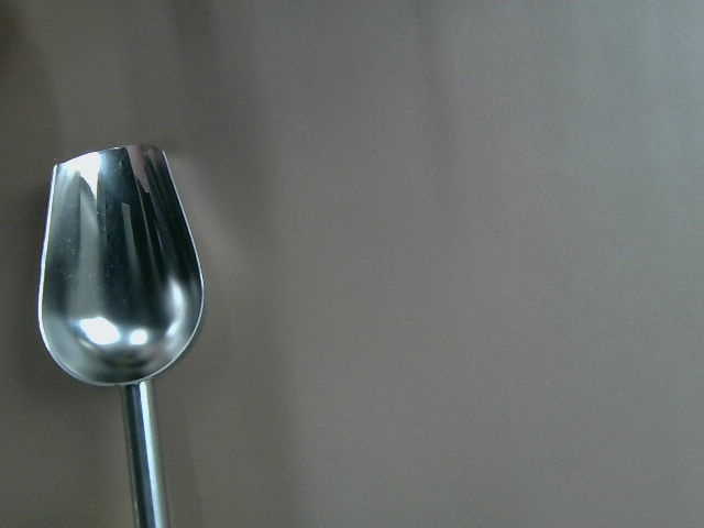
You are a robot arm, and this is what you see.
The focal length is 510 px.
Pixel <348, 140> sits 13.0in from the camera.
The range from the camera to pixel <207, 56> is 12.9in.
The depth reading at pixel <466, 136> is 13.0in.
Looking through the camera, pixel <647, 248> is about 13.1in away.
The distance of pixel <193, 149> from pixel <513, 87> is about 8.3in.
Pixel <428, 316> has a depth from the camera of 13.2in.
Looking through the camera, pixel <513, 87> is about 12.9in away.
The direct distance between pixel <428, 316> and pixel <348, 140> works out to 5.0in.
